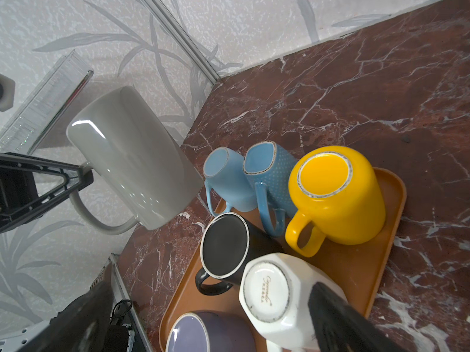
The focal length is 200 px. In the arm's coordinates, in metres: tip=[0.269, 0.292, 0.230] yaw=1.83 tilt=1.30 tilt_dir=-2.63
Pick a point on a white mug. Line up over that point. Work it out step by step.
White mug: pixel (280, 277)
Going straight down, the gripper lands at: (298, 320)
Error right in the picture ≈ -0.005 m
Error up in the picture ≈ 0.029 m
Picture right, in the arm's axes = (cos(yaw), sin(yaw)) = (cos(1.83), sin(1.83)) = (-0.256, 0.967)
Picture up, in the arm's axes = (-sin(yaw), cos(yaw)) = (-0.967, -0.256)
Move = error right · picture right + error up · picture up = -0.005 · (-0.256, 0.967) + 0.029 · (-0.967, -0.256) = (-0.027, -0.012) m
Target = tip + move = (0.269, 0.292) + (-0.027, -0.012) = (0.242, 0.280) m
Length of the move = √((-0.027)² + (-0.012)²) = 0.030 m
Lined up before the move (within 0.02 m)? 0.030 ≥ 0.02, so no
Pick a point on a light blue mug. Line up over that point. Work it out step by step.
Light blue mug: pixel (268, 164)
Going straight down, the gripper lands at: (298, 320)
Error right in the picture ≈ 0.012 m (measured in the arm's xy plane; from this camera angle, the point appears left of the landing spot)
Error up in the picture ≈ 0.155 m
Picture right, in the arm's axes = (cos(yaw), sin(yaw)) = (cos(1.83), sin(1.83)) = (-0.256, 0.967)
Picture up, in the arm's axes = (-sin(yaw), cos(yaw)) = (-0.967, -0.256)
Move = error right · picture right + error up · picture up = 0.012 · (-0.256, 0.967) + 0.155 · (-0.967, -0.256) = (-0.153, -0.028) m
Target = tip + move = (0.269, 0.292) + (-0.153, -0.028) = (0.116, 0.264) m
Length of the move = √((-0.153)² + (-0.028)²) = 0.156 m
Lined up before the move (within 0.02 m)? 0.156 ≥ 0.02, so no
